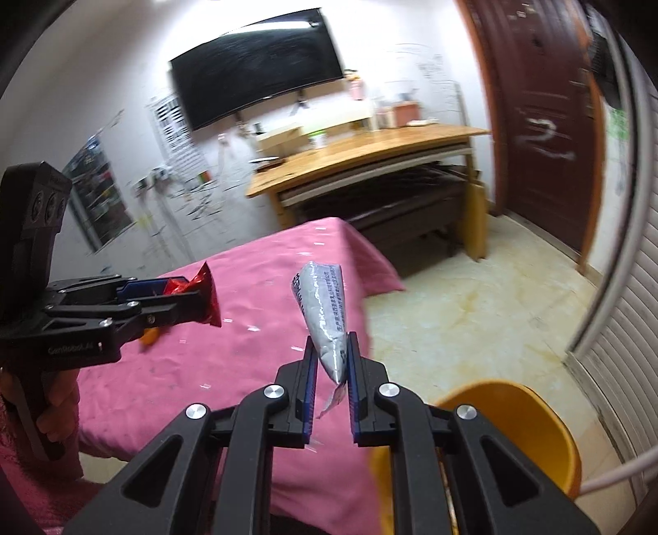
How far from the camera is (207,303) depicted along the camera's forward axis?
0.478ft

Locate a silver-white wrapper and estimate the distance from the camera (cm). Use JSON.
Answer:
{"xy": [323, 309], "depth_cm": 10.8}

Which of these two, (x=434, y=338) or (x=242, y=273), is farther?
(x=434, y=338)

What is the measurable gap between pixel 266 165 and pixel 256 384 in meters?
1.25

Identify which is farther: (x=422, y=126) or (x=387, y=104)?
(x=387, y=104)

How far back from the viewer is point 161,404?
0.684 ft

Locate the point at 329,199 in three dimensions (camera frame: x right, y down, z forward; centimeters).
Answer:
(-0.4, -42.9, 129.1)

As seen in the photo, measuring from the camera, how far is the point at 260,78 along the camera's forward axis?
1.05m

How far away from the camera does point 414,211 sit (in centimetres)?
110.7

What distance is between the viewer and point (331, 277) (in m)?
0.12

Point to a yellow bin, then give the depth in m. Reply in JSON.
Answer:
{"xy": [518, 416], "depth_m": 0.216}

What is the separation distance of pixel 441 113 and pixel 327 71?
34.60 inches

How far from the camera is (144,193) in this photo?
4.229ft

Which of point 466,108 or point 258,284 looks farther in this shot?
point 466,108

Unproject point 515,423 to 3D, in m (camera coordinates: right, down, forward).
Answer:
(0.242, 0.187, 0.224)

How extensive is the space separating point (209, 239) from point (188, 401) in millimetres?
1604

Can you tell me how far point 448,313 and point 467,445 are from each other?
117.9 cm

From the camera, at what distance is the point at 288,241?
1.343 feet

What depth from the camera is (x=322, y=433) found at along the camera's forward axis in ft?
0.52
